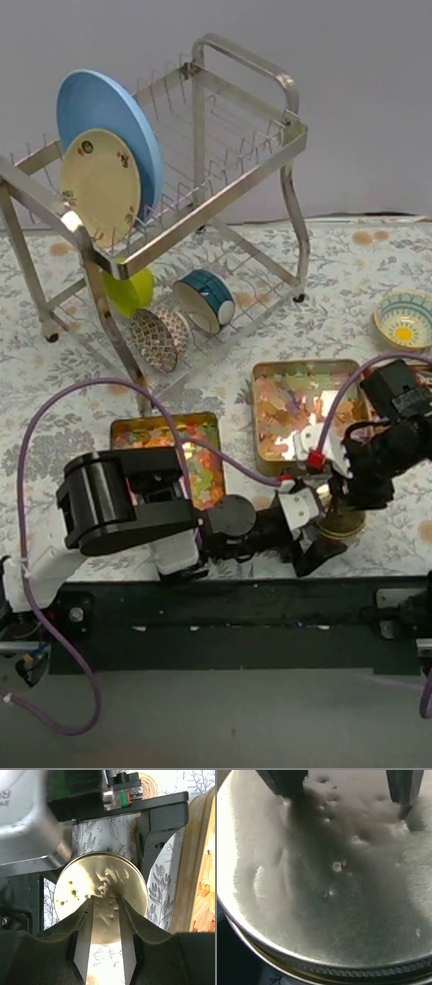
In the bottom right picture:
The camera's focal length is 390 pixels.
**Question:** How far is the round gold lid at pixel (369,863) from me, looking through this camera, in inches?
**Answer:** Estimated at 3 inches.

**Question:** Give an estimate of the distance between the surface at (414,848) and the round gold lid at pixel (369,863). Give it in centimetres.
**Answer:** Approximately 1 centimetre.

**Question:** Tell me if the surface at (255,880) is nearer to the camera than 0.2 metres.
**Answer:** Yes.

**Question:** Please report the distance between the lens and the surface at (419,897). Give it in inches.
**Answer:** 3 inches, roughly.

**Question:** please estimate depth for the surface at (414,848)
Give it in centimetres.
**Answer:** The surface at (414,848) sits about 8 centimetres away.

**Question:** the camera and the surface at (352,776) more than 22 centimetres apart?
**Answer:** No.

